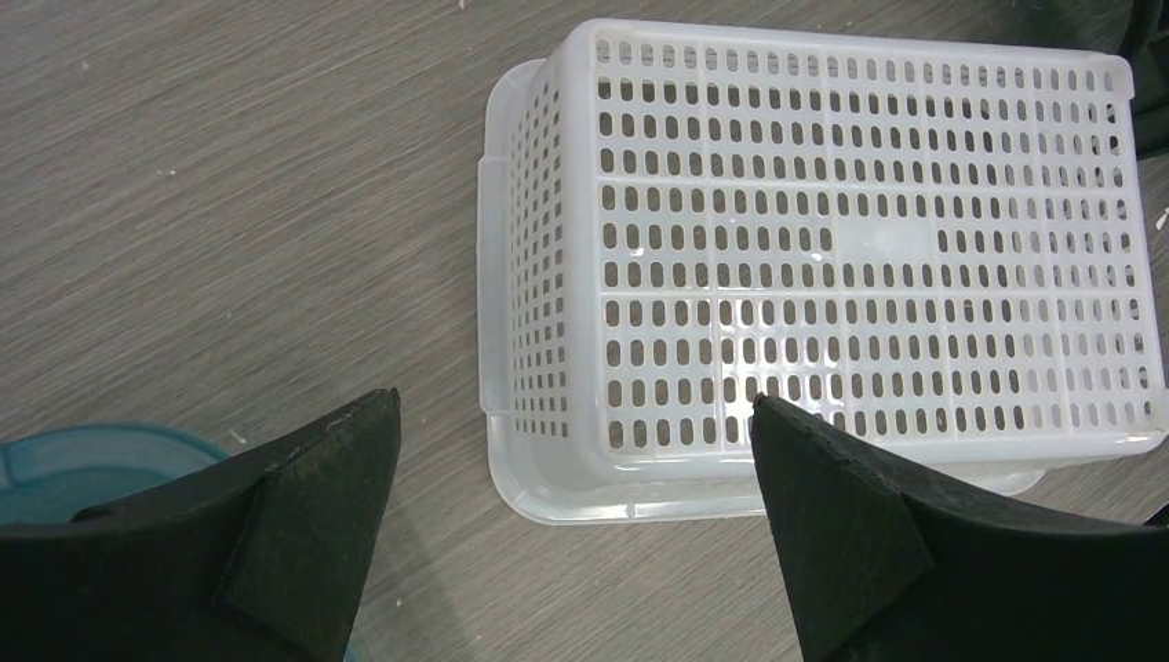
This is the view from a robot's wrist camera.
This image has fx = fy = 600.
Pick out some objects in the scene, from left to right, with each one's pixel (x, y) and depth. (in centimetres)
- teal plastic bowl: [46, 477], 21.9 cm
- white plastic basket: [936, 253], 26.0 cm

